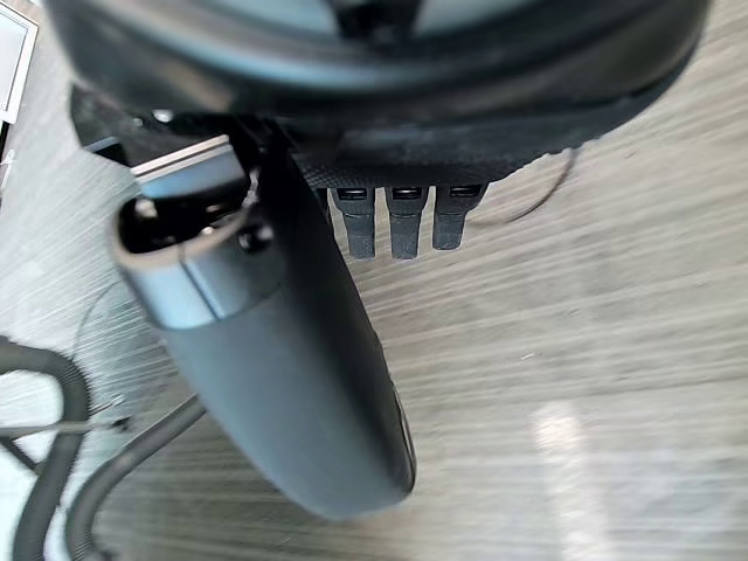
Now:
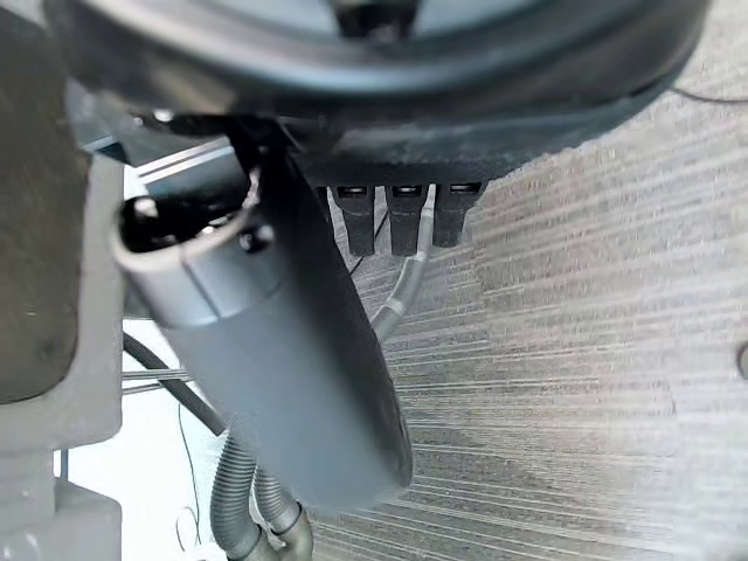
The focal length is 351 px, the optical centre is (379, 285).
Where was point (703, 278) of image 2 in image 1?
[459, 352]
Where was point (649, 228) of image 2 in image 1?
[428, 310]
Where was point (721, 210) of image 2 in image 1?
[472, 301]
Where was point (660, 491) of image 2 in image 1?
[429, 533]
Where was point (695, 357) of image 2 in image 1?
[453, 416]
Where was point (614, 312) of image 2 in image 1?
[404, 377]
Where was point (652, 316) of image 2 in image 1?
[428, 381]
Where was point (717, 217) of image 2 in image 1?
[469, 306]
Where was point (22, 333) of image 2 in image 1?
out of view
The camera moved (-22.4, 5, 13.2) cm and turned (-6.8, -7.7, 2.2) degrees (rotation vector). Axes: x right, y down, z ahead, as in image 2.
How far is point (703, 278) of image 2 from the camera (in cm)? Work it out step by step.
Same point in image 1: (459, 352)
Lens distortion: small
Without the rotation = (459, 352) rotated by (6.8, 7.7, -2.2) degrees = (511, 307)
Disparity in x = 511 - 703 = -192 px
Pixels from centre = 511 - 379 = 132 px
Depth = (focal length * move right - pixels from centre * move ahead) / disparity = (351 * (-22.4) - 132 * 13.2) / (-192) = (-7862.4 - 1742.4) / (-192) = -9604.8 / (-192) = 50.0 cm
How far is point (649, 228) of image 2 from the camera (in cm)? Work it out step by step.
Same point in image 1: (428, 310)
Lens distortion: small
Without the rotation = (428, 310) rotated by (6.8, 7.7, -2.2) degrees = (477, 265)
Disparity in x = 477 - 649 = -172 px
Pixels from centre = 477 - 379 = 98 px
Depth = (focal length * move right - pixels from centre * move ahead) / disparity = (351 * (-22.4) - 98 * 13.2) / (-172) = (-7862.4 - 1293.6) / (-172) = -9156 / (-172) = 53.2 cm
